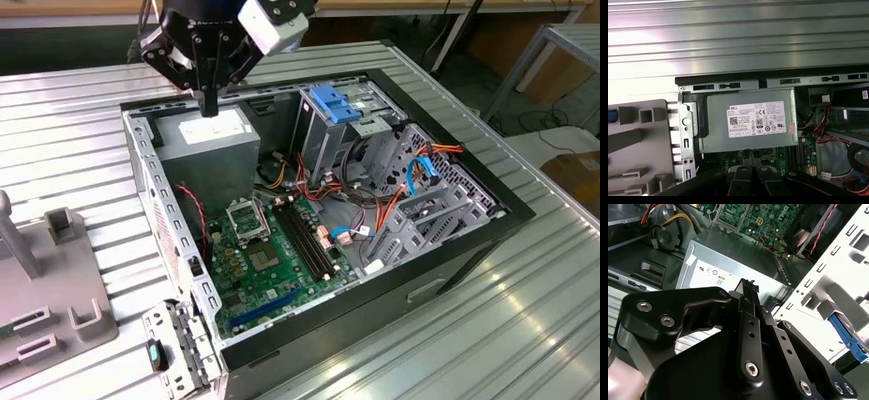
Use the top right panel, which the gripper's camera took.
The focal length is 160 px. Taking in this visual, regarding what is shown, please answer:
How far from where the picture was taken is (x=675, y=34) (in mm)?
373

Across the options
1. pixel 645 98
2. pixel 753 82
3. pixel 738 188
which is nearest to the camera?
pixel 738 188

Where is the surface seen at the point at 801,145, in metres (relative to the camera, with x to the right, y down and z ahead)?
(0.137, 0.100, 0.352)

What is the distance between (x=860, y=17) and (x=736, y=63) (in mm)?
317

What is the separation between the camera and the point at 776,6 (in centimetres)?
37.9

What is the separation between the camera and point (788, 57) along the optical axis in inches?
14.84

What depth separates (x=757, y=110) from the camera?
0.216 meters

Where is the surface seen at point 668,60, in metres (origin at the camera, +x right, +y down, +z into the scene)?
(-0.160, -0.090, 0.371)

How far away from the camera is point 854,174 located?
1.186 ft

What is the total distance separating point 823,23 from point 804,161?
32.3cm

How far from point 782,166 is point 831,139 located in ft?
0.389

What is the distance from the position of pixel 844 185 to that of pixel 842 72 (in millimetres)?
296

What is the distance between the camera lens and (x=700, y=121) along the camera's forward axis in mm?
204

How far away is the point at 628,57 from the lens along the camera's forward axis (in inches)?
14.54

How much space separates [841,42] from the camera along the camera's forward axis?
380 mm

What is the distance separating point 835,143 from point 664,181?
388mm

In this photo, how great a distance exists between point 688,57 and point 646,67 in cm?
10.0

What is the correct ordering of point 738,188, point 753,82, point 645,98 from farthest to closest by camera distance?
point 645,98, point 753,82, point 738,188

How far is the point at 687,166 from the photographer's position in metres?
0.197

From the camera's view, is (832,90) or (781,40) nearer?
(832,90)

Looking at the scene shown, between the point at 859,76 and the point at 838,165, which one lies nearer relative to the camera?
the point at 859,76

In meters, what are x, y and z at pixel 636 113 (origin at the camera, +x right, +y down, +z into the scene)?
(-0.230, 0.030, 0.361)

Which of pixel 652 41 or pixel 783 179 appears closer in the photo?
pixel 783 179
